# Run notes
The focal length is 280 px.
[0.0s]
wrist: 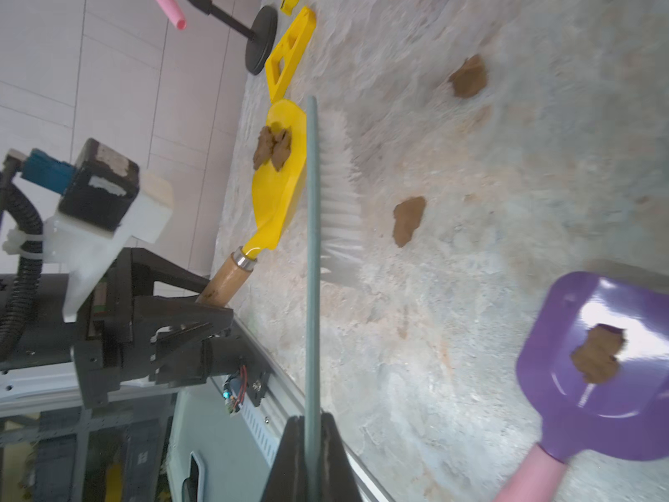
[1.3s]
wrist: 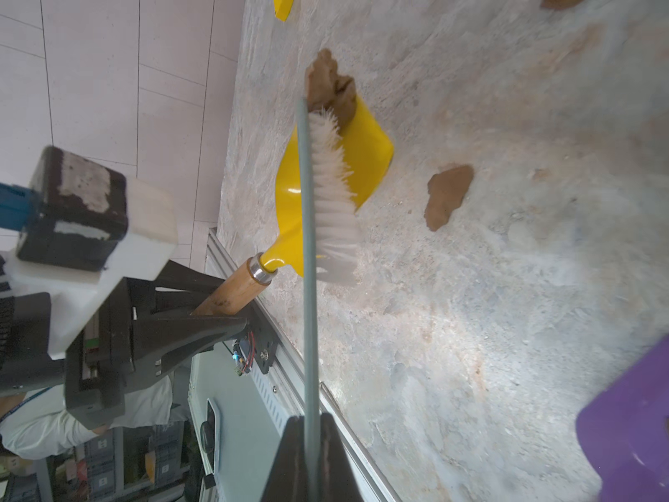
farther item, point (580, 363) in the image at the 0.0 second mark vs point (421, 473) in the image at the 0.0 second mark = point (421, 473) in the image at the 0.0 second mark
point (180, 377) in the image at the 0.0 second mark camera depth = 16.6in
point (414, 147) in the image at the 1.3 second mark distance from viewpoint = 9.6in
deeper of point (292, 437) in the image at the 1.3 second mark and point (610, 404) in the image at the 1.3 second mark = point (610, 404) in the image at the 1.3 second mark
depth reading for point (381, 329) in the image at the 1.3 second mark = 10.5in
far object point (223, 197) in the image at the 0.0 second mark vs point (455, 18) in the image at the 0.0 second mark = point (223, 197) in the image at the 0.0 second mark
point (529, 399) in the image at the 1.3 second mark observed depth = 7.0in
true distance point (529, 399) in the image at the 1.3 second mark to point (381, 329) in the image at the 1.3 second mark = 4.6in
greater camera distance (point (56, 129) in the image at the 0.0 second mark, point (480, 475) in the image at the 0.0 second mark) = point (56, 129) in the image at the 0.0 second mark
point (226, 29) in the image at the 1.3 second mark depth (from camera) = 22.6in
